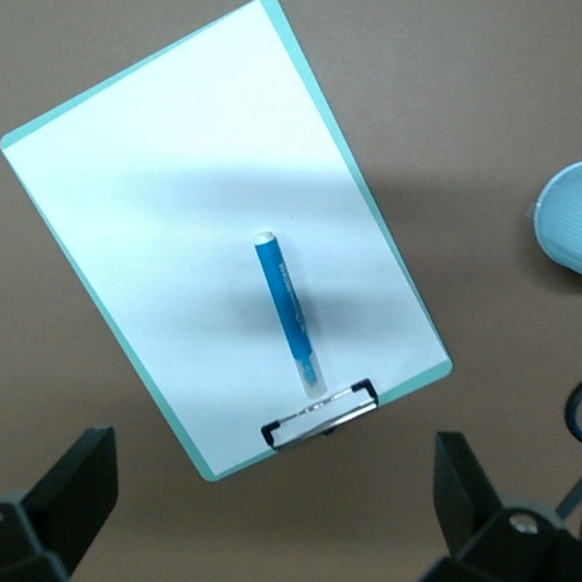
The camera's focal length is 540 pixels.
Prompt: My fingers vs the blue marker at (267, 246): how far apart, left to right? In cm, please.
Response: 2.2 cm to the left.

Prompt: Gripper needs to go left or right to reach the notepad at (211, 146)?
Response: Left.

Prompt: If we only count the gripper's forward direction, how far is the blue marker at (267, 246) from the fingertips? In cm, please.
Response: 22.9 cm.

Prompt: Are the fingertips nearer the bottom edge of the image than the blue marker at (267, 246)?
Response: Yes.

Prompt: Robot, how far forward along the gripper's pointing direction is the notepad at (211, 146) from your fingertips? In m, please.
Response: 0.236 m.

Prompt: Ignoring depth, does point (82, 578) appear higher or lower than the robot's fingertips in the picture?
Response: Lower.

